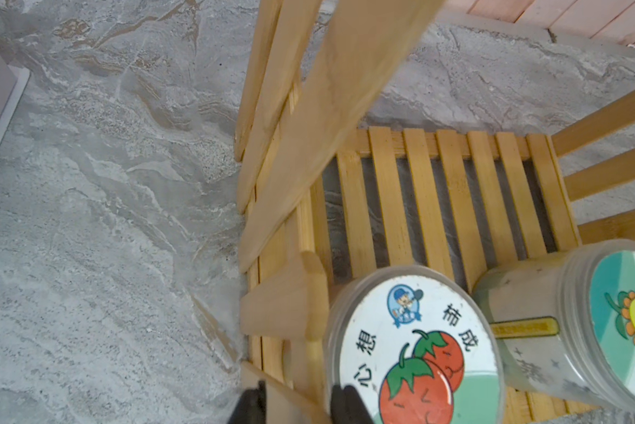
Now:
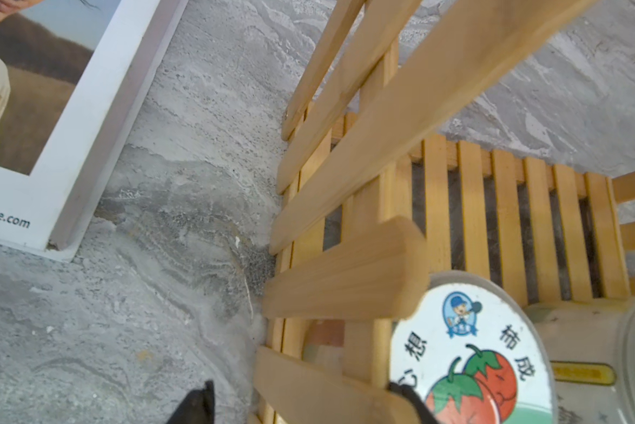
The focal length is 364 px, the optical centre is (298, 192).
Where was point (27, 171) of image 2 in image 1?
out of view
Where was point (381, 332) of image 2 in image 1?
moved
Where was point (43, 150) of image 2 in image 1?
out of view
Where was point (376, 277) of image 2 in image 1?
moved
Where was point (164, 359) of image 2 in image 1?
out of view
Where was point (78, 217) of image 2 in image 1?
out of view
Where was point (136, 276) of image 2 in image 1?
out of view
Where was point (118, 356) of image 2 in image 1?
out of view
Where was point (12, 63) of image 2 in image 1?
out of view
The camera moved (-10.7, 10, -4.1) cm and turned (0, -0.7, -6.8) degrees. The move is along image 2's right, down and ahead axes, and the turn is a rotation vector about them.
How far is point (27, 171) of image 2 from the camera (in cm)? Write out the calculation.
Match in image 1: out of view, so can't triangulate
Depth by eye ≈ 17.5 cm
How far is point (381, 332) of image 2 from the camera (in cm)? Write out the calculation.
Match in image 1: it moved, so can't triangulate
Depth by eye ≈ 8.7 cm
